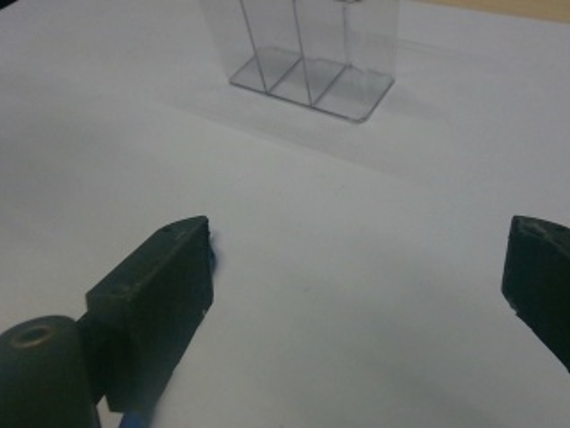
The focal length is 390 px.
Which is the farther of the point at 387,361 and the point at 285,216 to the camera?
the point at 285,216

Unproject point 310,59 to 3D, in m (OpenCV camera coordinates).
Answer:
(0.017, -0.099, 0.249)

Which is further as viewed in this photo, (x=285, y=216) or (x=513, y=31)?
(x=513, y=31)

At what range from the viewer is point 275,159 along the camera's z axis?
264mm

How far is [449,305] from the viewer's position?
0.604 feet

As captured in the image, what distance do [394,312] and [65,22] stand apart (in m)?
0.464

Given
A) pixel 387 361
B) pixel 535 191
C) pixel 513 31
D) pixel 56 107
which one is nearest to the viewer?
pixel 387 361

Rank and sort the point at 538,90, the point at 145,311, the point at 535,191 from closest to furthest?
the point at 145,311 → the point at 535,191 → the point at 538,90

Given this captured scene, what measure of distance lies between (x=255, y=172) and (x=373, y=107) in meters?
0.097

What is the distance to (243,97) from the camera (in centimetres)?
31.1

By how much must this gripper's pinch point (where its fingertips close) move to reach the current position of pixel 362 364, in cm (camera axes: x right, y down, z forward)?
(1.7, 6.4, 6.6)

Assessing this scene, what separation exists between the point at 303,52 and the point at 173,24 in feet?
0.713

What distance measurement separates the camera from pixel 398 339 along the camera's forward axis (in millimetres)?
180

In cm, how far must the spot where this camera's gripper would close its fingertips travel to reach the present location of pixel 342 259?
10.1

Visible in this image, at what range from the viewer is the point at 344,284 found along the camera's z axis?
0.661 ft

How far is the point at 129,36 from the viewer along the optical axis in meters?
0.401

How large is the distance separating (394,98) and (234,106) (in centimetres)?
12.3

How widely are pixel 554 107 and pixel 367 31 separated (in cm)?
13.8

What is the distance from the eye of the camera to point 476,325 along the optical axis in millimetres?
176

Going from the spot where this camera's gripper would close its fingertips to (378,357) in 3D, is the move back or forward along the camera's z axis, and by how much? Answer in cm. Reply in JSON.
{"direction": "forward", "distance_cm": 6.6}

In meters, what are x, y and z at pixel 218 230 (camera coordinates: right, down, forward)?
(-0.039, 0.010, 0.237)

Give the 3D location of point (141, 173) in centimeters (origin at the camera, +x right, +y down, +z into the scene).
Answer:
(-9.9, -2.8, 27.9)

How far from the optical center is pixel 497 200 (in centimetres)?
21.3

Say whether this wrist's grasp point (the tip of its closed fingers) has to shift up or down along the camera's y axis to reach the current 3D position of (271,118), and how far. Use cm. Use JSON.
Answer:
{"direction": "up", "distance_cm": 7.7}

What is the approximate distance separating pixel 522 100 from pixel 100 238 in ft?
0.967

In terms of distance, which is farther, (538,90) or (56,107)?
(56,107)

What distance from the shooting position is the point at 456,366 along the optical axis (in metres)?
0.168
